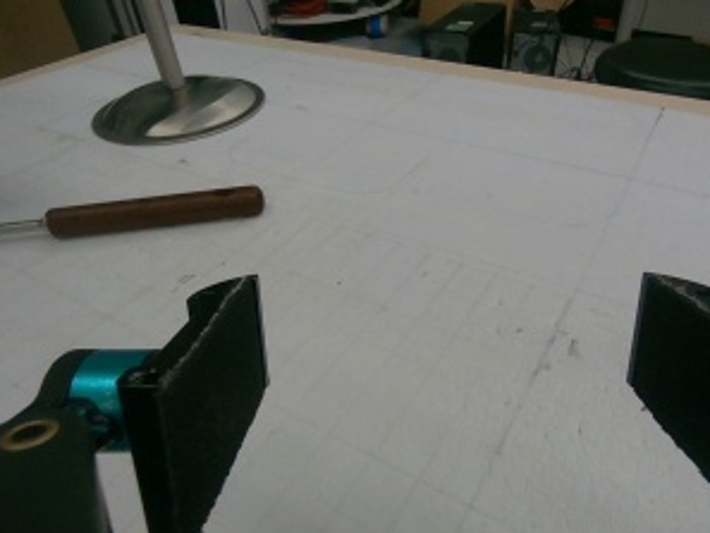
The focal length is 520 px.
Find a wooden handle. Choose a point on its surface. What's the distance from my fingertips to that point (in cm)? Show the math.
Where the fingertips would meet: pixel (435, 316), depth: about 11.2 cm
Wooden handle: pixel (237, 201), depth: about 31.1 cm
Ahead = object depth - fingertip depth = 31.1 - 11.2 = 19.9 cm
Right of the fingertips: about -10.3 cm
Down from the fingertips: about -5.7 cm
Straight-line distance = sqrt(ahead^2 + right^2 + down^2) = sqrt(19.9^2 + (-10.3)^2 + (-5.7)^2) = 23.1 cm
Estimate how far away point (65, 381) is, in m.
0.074
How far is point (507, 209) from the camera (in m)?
0.315
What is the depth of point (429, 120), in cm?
41.9
